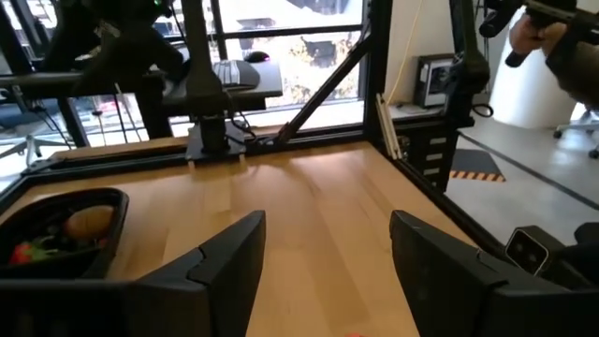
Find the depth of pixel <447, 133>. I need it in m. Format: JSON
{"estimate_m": 0.732}
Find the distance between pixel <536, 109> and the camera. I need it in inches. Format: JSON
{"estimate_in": 101.6}
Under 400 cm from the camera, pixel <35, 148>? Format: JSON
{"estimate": true}
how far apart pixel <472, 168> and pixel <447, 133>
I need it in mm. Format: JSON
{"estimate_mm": 1536}
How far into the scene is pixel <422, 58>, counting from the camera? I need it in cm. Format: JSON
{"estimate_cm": 340.1}
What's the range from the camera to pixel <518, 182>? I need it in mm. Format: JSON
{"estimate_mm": 1887}
